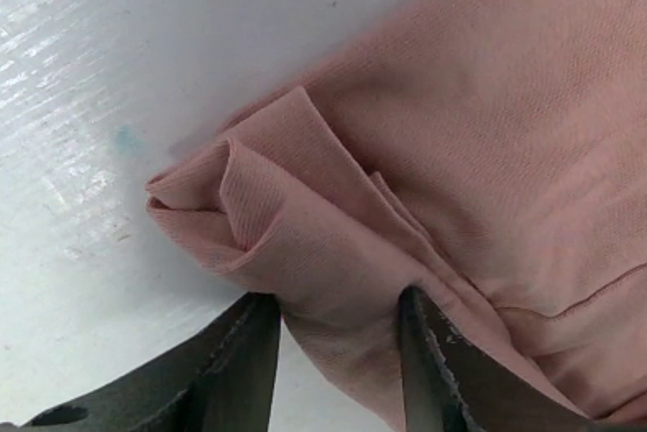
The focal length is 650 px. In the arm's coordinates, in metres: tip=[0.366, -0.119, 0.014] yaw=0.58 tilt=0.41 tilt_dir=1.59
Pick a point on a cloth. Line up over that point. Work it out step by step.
Cloth: at (616, 140)
Spot straight below the gripper: (338, 299)
Error right in the picture ≈ 0.066 m
Error up in the picture ≈ 0.033 m
Picture right, in the arm's axes = (cos(yaw), sin(yaw)) = (cos(0.58), sin(0.58)) = (0.836, 0.548)
Picture up, in the arm's axes = (-sin(yaw), cos(yaw)) = (-0.548, 0.836)
Move = error right × picture right + error up × picture up = 0.066 × (0.836, 0.548) + 0.033 × (-0.548, 0.836) = (0.037, 0.064) m
New position = tip + move = (0.366, -0.119) + (0.037, 0.064) = (0.403, -0.055) m
Length of the move = √(0.037² + 0.064²) = 0.074 m
Lined up to begin with (within 0.02 m)? 0.074 ≥ 0.02, so no
